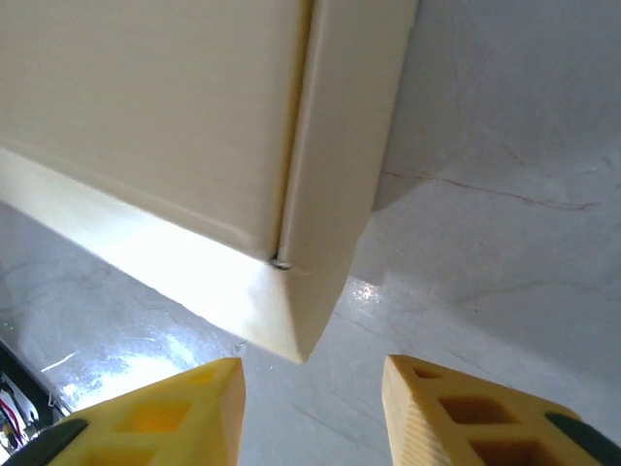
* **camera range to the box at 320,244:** 3.2 in.
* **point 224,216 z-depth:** 3.0 in.
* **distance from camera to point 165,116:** 3.1 in.
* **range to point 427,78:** 3.6 in.
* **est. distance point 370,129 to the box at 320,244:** 1.1 in.
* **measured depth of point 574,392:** 3.7 in.
